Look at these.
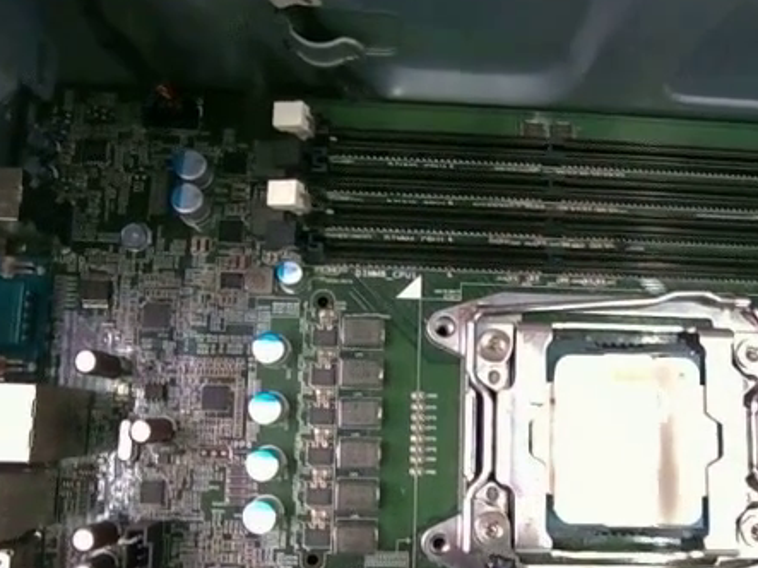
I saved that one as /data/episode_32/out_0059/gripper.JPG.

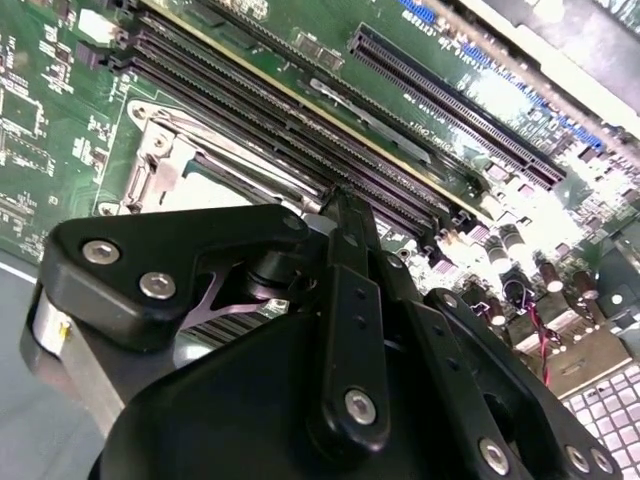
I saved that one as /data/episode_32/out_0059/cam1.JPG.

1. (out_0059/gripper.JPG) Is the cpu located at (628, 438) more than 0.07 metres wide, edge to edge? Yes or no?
No.
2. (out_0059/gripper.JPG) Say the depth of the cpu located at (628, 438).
I'd say 0.174 metres.
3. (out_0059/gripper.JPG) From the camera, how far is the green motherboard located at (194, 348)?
0.177 metres from the camera.
